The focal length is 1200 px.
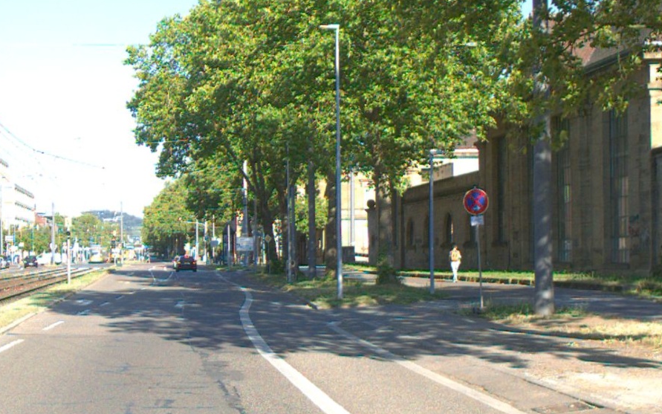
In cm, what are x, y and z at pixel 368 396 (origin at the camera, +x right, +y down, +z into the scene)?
(42, 206, 1374)

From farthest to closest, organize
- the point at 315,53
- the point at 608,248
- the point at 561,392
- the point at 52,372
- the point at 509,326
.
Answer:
the point at 608,248, the point at 315,53, the point at 509,326, the point at 52,372, the point at 561,392

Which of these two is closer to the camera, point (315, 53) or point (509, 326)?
point (509, 326)

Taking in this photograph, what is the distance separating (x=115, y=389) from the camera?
1387 cm

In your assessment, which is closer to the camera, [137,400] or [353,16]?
[137,400]

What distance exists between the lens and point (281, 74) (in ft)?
143

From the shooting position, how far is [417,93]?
42823 mm

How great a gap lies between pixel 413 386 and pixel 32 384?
4.79 metres

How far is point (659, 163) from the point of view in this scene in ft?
147

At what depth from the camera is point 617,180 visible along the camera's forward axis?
161 ft

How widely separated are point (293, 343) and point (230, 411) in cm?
983

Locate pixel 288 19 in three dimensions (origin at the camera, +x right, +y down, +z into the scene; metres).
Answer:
(-1.65, -6.86, 46.53)

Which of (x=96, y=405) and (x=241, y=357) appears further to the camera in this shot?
(x=241, y=357)

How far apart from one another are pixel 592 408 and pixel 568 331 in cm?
1045

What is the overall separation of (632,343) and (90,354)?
8.62m

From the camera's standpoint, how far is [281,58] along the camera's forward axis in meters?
43.7

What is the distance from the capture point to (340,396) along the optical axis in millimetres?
13694

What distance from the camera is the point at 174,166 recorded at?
77387 millimetres

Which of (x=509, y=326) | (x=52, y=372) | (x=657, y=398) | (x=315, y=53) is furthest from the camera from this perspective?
(x=315, y=53)

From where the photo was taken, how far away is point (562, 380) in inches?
608

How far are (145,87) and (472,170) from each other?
22192 mm

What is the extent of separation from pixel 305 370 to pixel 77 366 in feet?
10.4

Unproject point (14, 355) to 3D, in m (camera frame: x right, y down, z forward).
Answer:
(-4.85, 2.18, 17.97)
